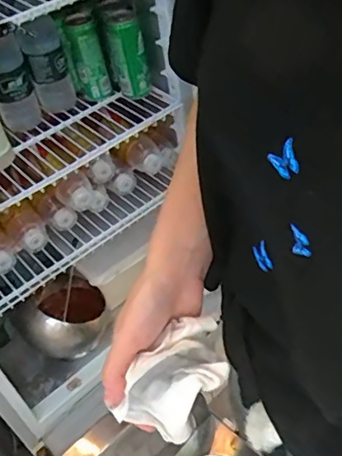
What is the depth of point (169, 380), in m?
0.37
